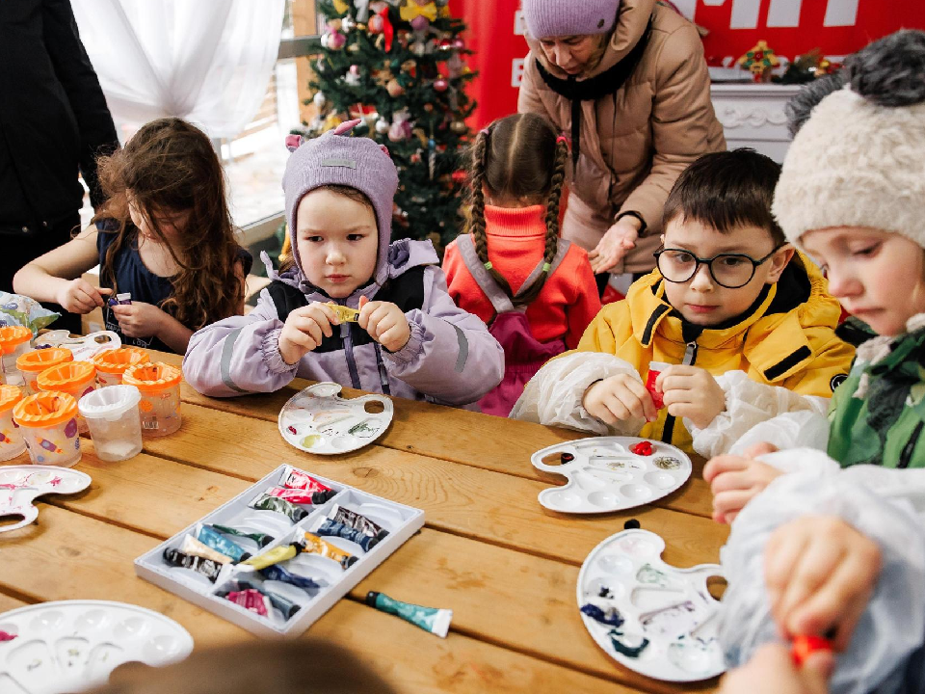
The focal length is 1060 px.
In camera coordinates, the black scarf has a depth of 7.9 feet.
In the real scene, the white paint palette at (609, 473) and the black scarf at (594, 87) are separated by 3.9 feet, point to point.
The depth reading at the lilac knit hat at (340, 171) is 5.8 feet.
